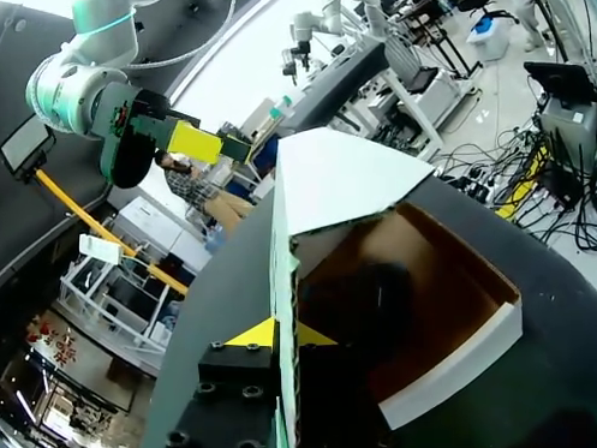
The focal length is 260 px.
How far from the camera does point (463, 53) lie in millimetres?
1797

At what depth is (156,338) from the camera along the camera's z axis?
249.5cm

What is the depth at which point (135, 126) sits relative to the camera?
0.563 ft

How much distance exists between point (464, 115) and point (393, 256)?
1.775 m

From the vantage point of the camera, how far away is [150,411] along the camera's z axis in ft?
1.213

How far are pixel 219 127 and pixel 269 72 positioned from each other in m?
1.431

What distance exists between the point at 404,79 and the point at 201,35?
384.3 cm

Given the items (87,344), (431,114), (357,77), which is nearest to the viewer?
(357,77)

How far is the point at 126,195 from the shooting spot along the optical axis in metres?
4.205

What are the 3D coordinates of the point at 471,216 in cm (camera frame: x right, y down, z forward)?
(12.3, -0.6, 15.0)

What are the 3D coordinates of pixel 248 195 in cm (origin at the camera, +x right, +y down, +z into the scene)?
(-91.4, -52.8, 453.6)

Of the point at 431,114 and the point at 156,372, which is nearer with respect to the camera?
the point at 431,114

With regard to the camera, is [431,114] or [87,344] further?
[87,344]

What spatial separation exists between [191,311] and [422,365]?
59.7 centimetres

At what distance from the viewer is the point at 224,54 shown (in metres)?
3.849

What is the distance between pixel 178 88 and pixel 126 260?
3.230m

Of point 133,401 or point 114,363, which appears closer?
point 133,401

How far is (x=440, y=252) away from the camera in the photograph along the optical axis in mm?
154

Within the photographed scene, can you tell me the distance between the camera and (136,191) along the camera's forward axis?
4.218 m

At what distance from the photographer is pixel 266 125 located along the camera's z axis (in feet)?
14.055

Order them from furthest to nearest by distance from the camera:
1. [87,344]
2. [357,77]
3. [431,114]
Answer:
[87,344] > [431,114] > [357,77]

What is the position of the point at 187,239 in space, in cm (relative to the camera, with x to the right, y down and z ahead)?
(-203.7, 28.5, 437.6)

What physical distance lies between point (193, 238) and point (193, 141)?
15.634ft
